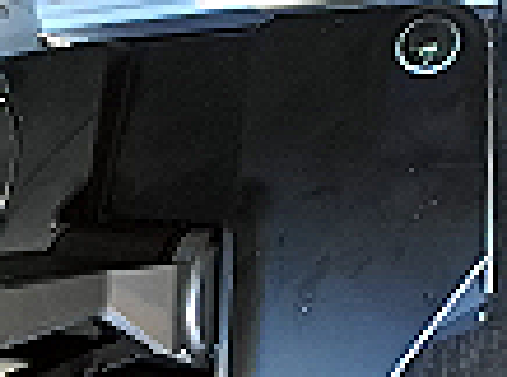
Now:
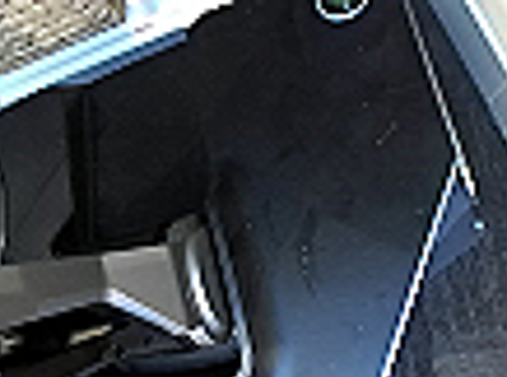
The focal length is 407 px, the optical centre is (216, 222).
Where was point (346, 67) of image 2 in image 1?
[405, 124]
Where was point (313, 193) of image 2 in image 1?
[332, 242]
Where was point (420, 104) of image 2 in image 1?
[468, 189]
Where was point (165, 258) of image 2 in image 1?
[168, 277]
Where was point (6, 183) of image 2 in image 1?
[27, 128]
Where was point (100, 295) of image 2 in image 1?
[96, 311]
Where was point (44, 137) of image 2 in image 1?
[78, 92]
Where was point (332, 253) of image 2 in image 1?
[332, 307]
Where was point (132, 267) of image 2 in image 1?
[134, 286]
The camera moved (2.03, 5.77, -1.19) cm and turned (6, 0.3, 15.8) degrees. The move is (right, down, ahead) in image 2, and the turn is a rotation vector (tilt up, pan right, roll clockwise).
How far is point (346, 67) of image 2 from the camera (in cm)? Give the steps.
Same point in image 1: (405, 124)
Lens distortion: small
Corrected for the turn = (405, 124) rotated by (-6, -0.3, -15.8) degrees = (371, 122)
Parallax in y = 122 − 67 = 55 px
Pixels from centre = 122 − 222 = -100 px
Depth = (focal length × move down − pixels from centre × move ahead) ÷ parallax = (407 × 5.77 − (-100) × (-1.19)) ÷ 55 = (2348.39 − 119) ÷ 55 = 2229.39 ÷ 55 = 40.5 cm
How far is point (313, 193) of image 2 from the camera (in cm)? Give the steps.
Same point in image 1: (332, 242)
Lens distortion: small
Corrected for the turn = (332, 242) rotated by (-6, -0.3, -15.8) degrees = (337, 252)
Parallax in y = 252 − 193 = 59 px
Pixels from centre = 252 − 222 = 30 px
Depth = (focal length × move down − pixels from centre × move ahead) ÷ parallax = (407 × 5.77 − 30 × (-1.19)) ÷ 59 = (2348.39 − (-35.7)) ÷ 59 = 2384.09 ÷ 59 = 40.4 cm
